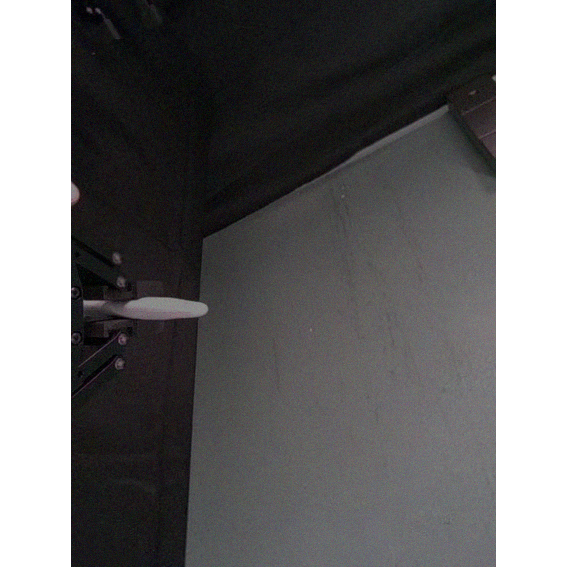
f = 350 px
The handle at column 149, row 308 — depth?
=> 5.6 inches
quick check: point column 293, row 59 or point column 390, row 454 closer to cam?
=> Point column 390, row 454
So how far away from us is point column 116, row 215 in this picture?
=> 16.4 inches
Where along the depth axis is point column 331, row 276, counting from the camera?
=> 30.5 inches
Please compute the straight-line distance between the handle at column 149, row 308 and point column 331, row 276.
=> 25.7 inches
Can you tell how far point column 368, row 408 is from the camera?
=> 23.9 inches
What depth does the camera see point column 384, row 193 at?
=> 31.7 inches
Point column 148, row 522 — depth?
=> 12.1 inches
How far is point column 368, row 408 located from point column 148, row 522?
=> 15.8 inches
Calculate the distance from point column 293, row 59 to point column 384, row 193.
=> 14.8 inches
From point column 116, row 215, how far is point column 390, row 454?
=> 21.0 inches
